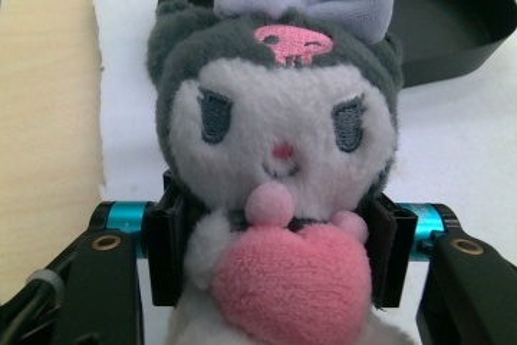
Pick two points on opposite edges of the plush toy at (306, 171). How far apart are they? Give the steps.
True span ~ 5.3 cm
Edges: (175, 176), (390, 169)
Span in the image = sqrt((390 - 175)**2 + (176 - 169)**2) = 215 px
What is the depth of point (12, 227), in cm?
19.1
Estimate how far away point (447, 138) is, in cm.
22.2
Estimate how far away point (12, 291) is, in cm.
17.2
